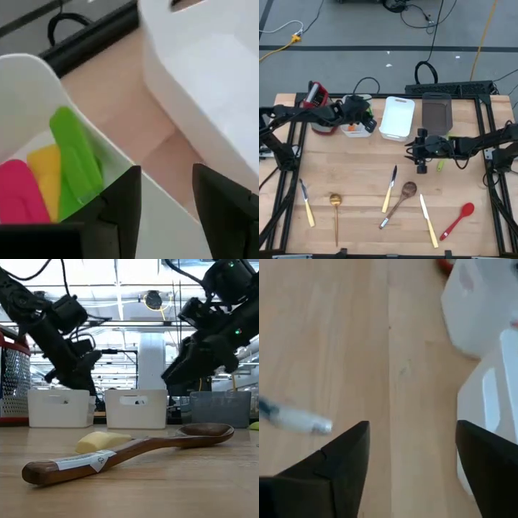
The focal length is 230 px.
TCP to the small bin seen at (x=19, y=94), side/vertical/depth components (centimetres)?
Answer: left 8.9 centimeters, up 2.8 centimeters and forward 4.9 centimeters
